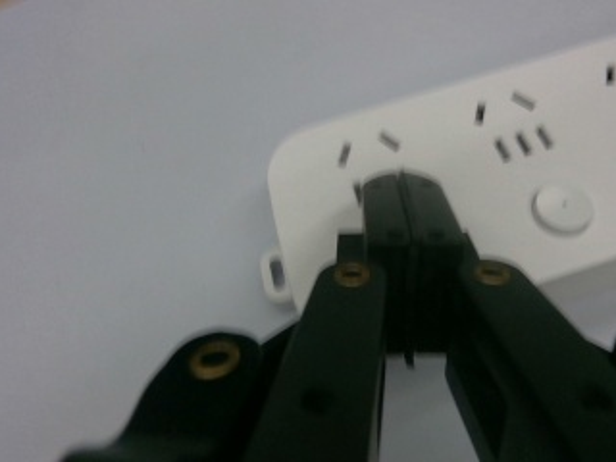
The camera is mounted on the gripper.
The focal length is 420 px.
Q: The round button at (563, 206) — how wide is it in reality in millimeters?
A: 15 mm
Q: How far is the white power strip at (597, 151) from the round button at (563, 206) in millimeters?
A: 22 mm
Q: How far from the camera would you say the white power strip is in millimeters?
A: 116 mm
